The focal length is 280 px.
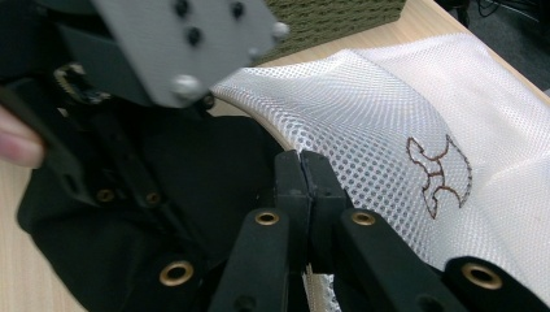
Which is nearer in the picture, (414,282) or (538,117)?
(414,282)

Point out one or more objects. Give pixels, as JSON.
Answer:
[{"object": "white mesh laundry bag", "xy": [396, 122]}]

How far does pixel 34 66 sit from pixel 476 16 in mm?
1823

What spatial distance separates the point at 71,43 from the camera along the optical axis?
2.59 inches

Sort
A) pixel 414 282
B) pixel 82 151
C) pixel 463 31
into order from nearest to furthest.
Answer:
pixel 414 282 < pixel 82 151 < pixel 463 31

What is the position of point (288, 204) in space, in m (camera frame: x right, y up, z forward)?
(0.005, -0.017, 0.099)

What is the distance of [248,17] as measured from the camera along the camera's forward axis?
2.81 inches

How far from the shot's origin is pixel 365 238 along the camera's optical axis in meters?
0.078

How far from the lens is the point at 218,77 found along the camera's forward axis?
6.4 cm

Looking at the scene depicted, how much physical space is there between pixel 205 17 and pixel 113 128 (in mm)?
66

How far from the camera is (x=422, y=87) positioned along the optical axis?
1.094 feet

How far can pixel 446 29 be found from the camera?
391 millimetres

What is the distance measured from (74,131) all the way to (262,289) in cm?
6.9

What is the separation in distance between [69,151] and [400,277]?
9.5 centimetres

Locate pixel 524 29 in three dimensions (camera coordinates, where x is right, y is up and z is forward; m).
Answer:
(1.205, 0.609, 1.346)

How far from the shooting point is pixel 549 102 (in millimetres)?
334

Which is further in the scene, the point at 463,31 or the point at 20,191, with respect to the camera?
the point at 463,31

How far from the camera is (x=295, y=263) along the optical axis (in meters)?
0.100
